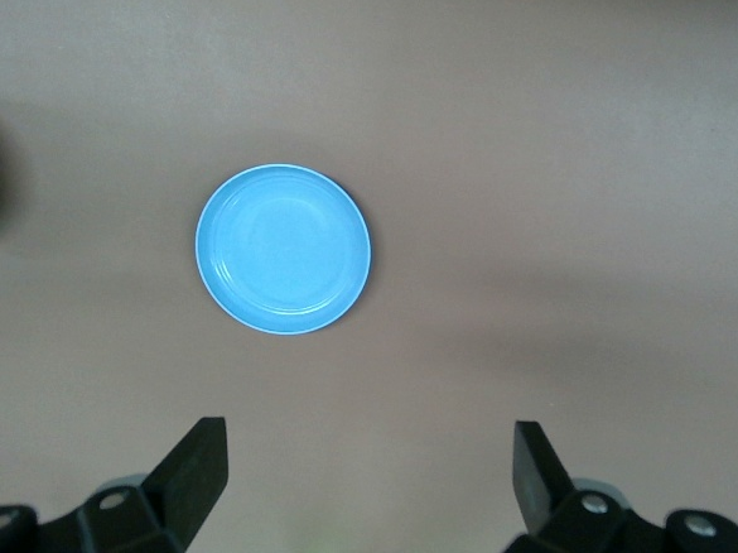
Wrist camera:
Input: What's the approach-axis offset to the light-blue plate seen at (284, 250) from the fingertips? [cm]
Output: 40.6
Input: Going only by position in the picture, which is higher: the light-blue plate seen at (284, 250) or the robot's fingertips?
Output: the light-blue plate seen at (284, 250)
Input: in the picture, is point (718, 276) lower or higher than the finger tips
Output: higher
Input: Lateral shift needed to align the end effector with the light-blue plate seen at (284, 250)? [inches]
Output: left by 5.0
